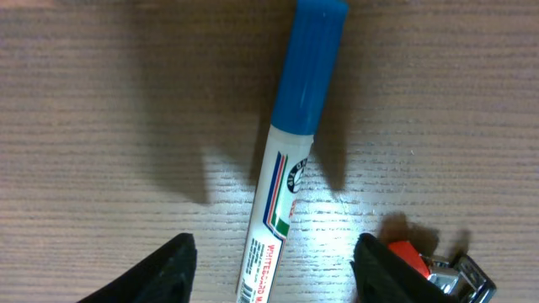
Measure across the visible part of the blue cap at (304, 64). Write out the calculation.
Physical span ≈ 1.4 cm
Endpoints: (286, 60), (331, 70)
Span in pixels = sqrt((331 - 286)^2 + (70 - 60)^2) = 46 px
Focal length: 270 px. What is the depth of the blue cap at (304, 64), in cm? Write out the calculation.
Depth = focal length * physical span / span in pixels = 270 * 1.4 / 46 = 8.2 cm
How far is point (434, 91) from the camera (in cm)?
9.4
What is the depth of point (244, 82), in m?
0.093
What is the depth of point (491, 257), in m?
0.123
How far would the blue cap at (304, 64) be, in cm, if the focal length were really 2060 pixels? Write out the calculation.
Depth = focal length * physical span / span in pixels = 2060 * 1.4 / 46 = 62.7 cm
